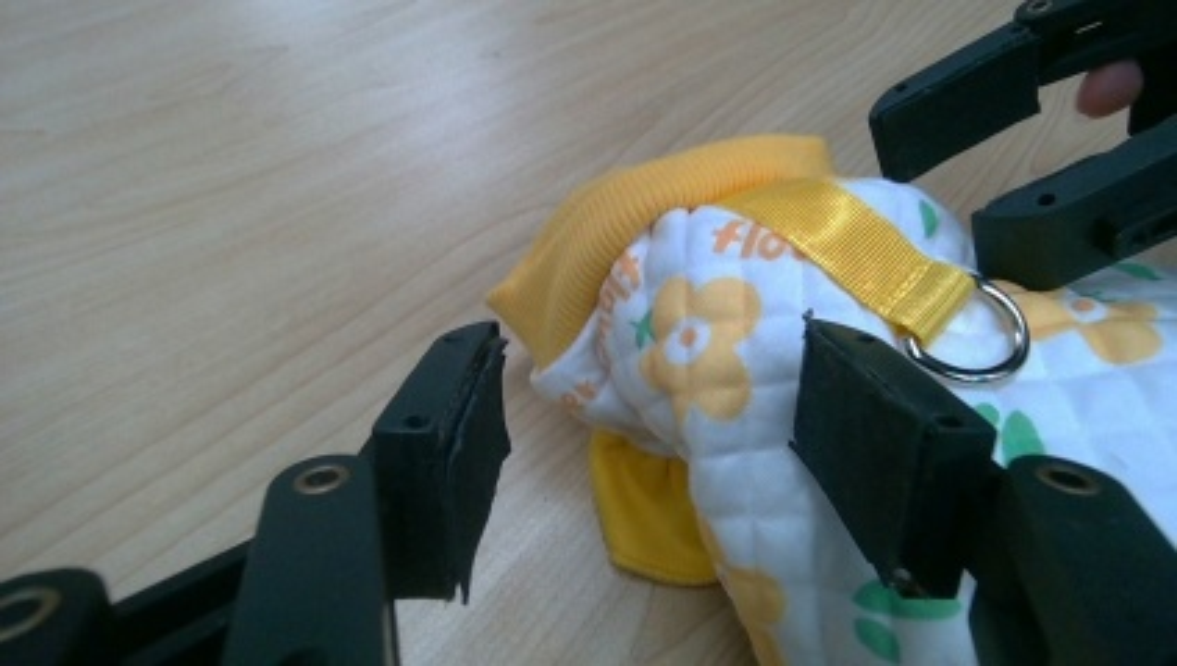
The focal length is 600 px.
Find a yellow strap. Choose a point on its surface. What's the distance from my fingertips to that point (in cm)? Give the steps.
Where the fingertips would meet: pixel (640, 373), depth: about 11.4 cm
Yellow strap: pixel (914, 289), depth: about 11.1 cm
Ahead = object depth - fingertip depth = 11.1 - 11.4 = -0.3 cm
Right of the fingertips: about 5.1 cm
Down from the fingertips: about -1.5 cm
Straight-line distance = sqrt(ahead^2 + right^2 + down^2) = sqrt((-0.3)^2 + 5.1^2 + (-1.5)^2) = 5.3 cm
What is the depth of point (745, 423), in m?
0.10
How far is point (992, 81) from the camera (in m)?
0.15
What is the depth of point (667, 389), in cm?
12.0
